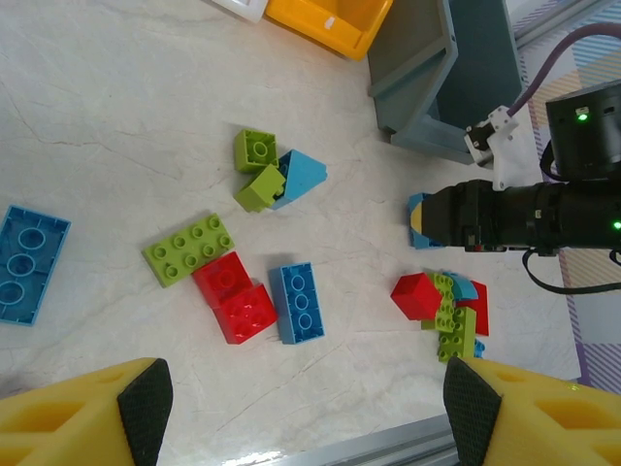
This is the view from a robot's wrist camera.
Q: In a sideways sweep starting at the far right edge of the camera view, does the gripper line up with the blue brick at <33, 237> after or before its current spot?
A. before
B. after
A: B. after
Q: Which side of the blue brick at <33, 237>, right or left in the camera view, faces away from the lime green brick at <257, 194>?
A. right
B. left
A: B. left
